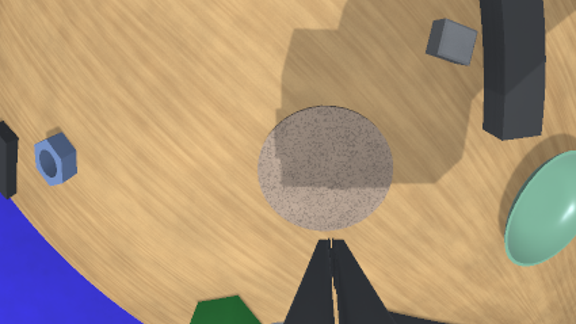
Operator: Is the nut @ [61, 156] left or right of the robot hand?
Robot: left
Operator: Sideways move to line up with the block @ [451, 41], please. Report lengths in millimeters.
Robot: right: 69 mm
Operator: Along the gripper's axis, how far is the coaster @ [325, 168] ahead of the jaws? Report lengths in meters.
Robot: 0.053 m
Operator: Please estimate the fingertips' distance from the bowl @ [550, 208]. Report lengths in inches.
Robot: 8.5 in
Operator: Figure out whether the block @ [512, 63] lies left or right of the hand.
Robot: right
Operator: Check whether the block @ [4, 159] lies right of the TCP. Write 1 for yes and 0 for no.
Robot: 0
